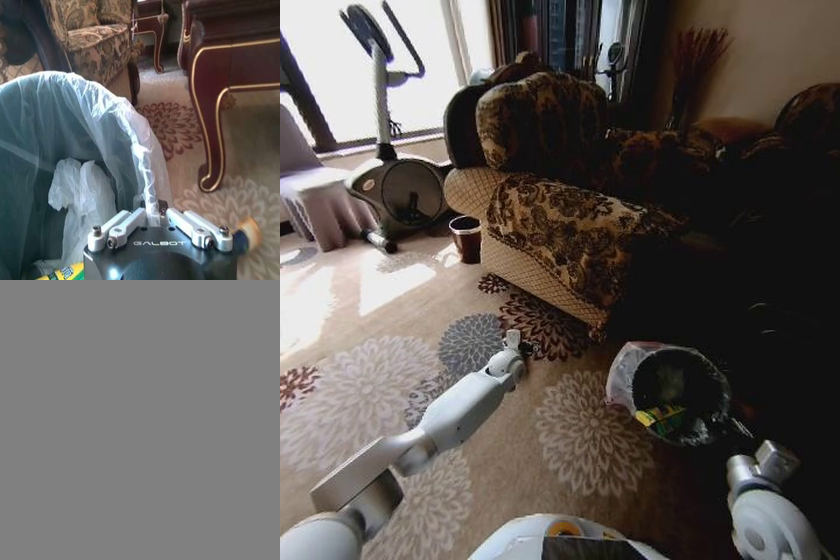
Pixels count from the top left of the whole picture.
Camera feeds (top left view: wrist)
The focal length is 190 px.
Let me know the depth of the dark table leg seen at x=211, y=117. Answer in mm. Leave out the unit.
601
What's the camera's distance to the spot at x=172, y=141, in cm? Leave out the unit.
99.6
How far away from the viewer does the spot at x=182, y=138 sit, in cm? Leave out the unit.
100.7
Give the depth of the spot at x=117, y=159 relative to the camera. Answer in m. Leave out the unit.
0.221
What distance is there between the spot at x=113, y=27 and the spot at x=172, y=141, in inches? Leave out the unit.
20.9
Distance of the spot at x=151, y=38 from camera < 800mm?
Nope.
